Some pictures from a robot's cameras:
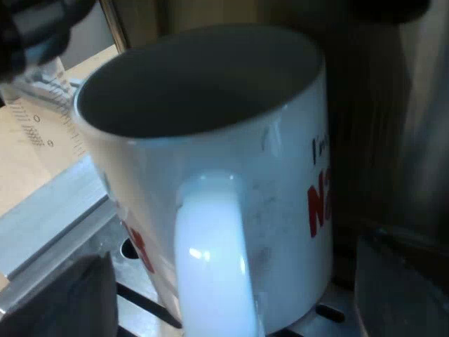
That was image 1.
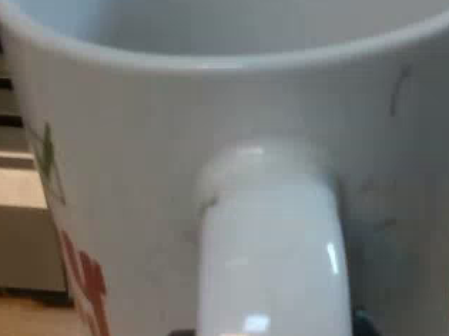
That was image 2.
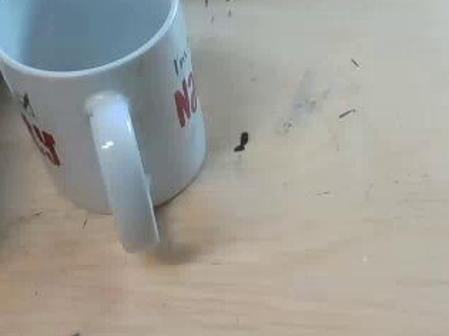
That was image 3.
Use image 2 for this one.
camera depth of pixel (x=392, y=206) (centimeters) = 12.6
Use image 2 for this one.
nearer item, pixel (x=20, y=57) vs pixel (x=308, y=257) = pixel (x=308, y=257)
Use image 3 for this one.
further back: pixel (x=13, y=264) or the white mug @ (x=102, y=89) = pixel (x=13, y=264)
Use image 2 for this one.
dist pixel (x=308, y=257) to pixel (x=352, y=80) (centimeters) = 2.6
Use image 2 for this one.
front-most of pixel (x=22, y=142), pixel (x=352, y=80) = pixel (x=352, y=80)
